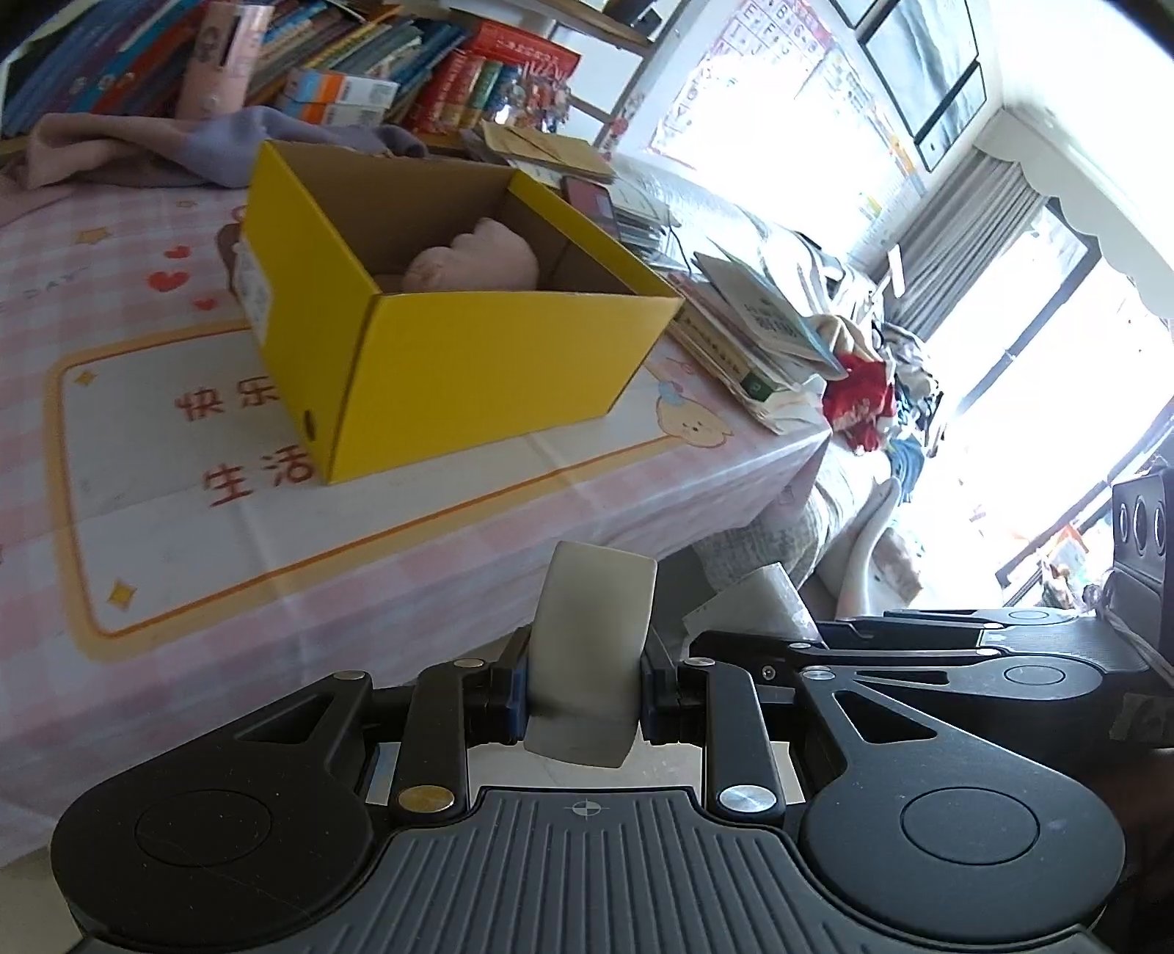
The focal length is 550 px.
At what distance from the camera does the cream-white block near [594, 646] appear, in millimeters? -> 122
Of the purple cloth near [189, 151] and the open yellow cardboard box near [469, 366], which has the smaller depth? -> open yellow cardboard box
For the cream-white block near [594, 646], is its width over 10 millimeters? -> Yes
